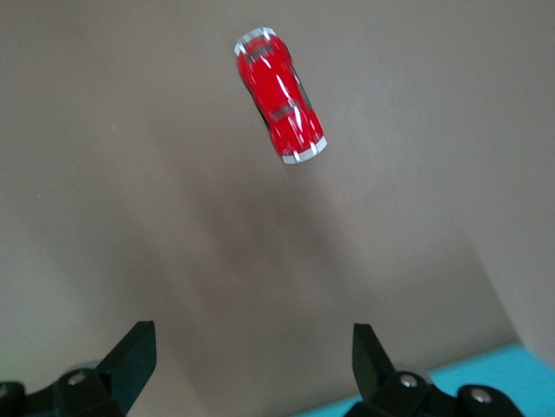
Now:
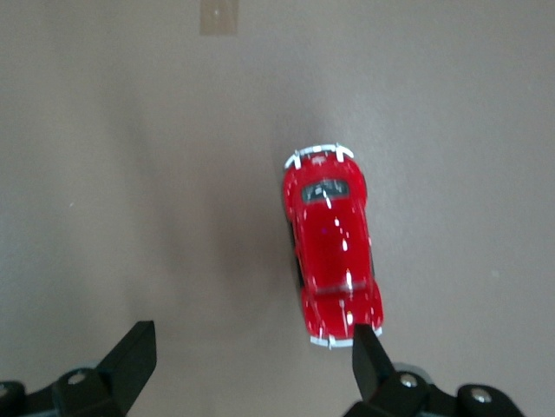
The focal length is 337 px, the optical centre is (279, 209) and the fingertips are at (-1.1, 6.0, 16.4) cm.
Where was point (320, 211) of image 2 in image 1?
[261, 67]
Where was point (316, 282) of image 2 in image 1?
[271, 114]
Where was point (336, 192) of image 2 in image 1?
[268, 53]
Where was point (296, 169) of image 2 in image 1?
[243, 53]
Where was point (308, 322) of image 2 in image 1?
[279, 151]
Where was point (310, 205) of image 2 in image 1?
[253, 66]
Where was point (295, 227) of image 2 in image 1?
[251, 89]
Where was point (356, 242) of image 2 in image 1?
[287, 79]
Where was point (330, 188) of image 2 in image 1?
[263, 52]
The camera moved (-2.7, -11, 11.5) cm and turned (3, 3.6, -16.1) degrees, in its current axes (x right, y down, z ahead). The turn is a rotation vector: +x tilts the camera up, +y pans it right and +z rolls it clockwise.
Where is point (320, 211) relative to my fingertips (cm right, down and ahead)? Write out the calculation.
Match in image 1: (261, 67)
Lens distortion: small
Corrected for the turn = (261, 67) rotated by (-3, -3.6, 16.1) degrees = (278, 85)
Shift in y = 85 - 211 = -126 px
Pixels from centre = 85 - 209 = -124 px
Depth = (focal length × move down - pixels from centre × move ahead) / shift = (337 × (-11) - (-124) × 11.5) / (-126) = (-3707 - (-1426)) / (-126) = -2281 / (-126) = 18.1 cm
Right of the camera = (x - centre x) × depth / focal length = (320 - 279) × 18.1 / 337 = 2.2 cm
Down from the camera = (y - centre y) × depth / focal length = (211 - 209) × 18.1 / 337 = 0.1 cm
From the fingertips = (right, down, depth) - fingertips = (2.2, 0.1, 18.1) - (-1.1, 6.0, 16.4) = (3.3, -5.9, 1.7) cm
Between the fingers? no
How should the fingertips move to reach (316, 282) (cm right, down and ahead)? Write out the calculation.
Match in image 1: (271, 114)
Lens distortion: small
Corrected for the turn = (271, 114) rotated by (-3, -3.6, 16.1) degrees = (274, 131)
Shift in y = 131 - 282 = -151 px
Pixels from centre = 131 - 209 = -78 px
Depth = (focal length × move down - pixels from centre × move ahead) / shift = (337 × (-11) - (-78) × 11.5) / (-151) = (-3707 - (-897)) / (-151) = -2810 / (-151) = 18.6 cm
Right of the camera = (x - centre x) × depth / focal length = (316 - 279) × 18.6 / 337 = 2.0 cm
Down from the camera = (y - centre y) × depth / focal length = (282 - 209) × 18.6 / 337 = 4.0 cm
From the fingertips = (right, down, depth) - fingertips = (2.0, 4.0, 18.6) - (-1.1, 6.0, 16.4) = (3.1, -2.0, 2.2) cm
Between the fingers? no
